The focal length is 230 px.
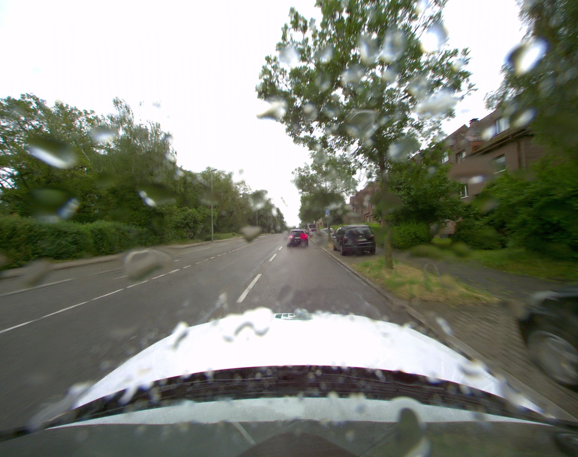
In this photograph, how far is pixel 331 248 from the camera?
656 inches

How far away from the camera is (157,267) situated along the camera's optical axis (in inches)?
385

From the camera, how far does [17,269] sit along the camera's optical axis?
10.4m

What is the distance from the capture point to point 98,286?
644 cm

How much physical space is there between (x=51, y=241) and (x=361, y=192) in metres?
45.4

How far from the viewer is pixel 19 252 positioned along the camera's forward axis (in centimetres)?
1100

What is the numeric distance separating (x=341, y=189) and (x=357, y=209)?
102 ft

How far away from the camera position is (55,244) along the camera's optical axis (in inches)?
498

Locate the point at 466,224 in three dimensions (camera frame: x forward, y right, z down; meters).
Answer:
(11.99, 9.42, -0.20)

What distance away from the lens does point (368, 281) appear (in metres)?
6.68

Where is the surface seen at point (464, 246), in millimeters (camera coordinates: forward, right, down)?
(12044, 9373, 930)

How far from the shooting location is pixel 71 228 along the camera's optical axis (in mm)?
13506

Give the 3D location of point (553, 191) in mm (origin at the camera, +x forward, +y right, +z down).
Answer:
(6404, 7541, -1034)

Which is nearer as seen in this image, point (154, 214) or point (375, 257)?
point (375, 257)

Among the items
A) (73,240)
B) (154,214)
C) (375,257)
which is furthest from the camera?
(154,214)

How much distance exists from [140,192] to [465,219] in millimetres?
23040

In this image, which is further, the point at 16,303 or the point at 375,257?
the point at 375,257

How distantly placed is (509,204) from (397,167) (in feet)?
12.6

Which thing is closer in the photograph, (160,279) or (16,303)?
(16,303)

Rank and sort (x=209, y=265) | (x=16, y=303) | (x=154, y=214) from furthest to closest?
(x=154, y=214) → (x=209, y=265) → (x=16, y=303)

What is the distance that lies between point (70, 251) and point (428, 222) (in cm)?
2100

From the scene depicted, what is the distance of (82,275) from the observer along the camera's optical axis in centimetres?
878

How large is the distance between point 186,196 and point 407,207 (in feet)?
106
